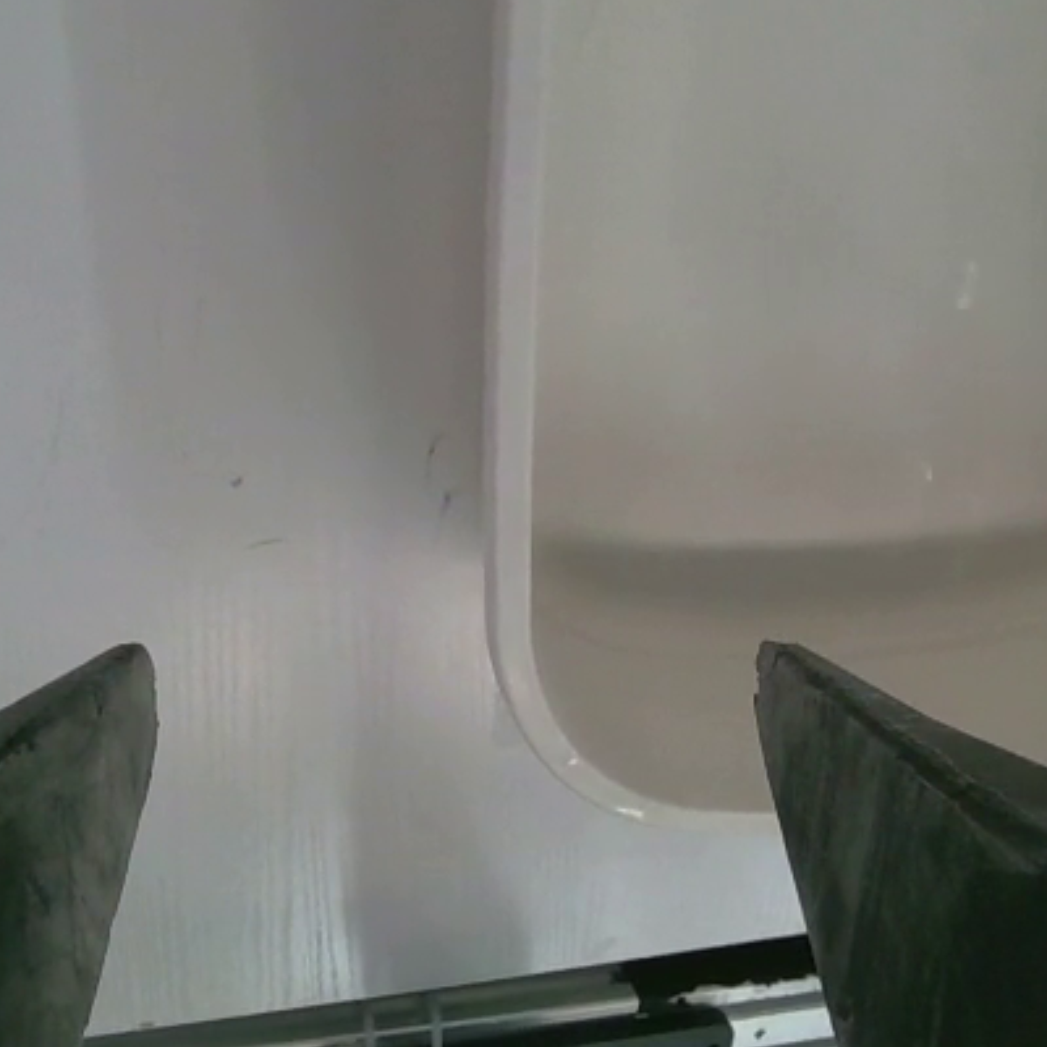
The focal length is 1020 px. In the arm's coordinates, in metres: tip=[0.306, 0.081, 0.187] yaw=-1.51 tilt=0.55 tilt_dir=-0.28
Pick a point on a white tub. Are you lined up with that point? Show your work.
White tub: at (899, 210)
Where the gripper would land: (342, 408)
Gap right in the picture ≈ 0.180 m
Gap up in the picture ≈ 0.055 m
Picture right, in the arm's axes = (cos(yaw), sin(yaw)) = (cos(-1.51), sin(-1.51)) = (0.061, -0.998)
Picture up, in the arm's axes = (-sin(yaw), cos(yaw)) = (0.998, 0.061)
Move = gap right × picture right + gap up × picture up = 0.180 × (0.061, -0.998) + 0.055 × (0.998, 0.061) = (0.066, -0.176) m
Target = tip + move = (0.306, 0.081) + (0.066, -0.176) = (0.372, -0.095) m
Length of the move = √(0.066² + (-0.176)²) = 0.188 m
Lined up (within 0.02 m)? 0.188 ≥ 0.02, so no
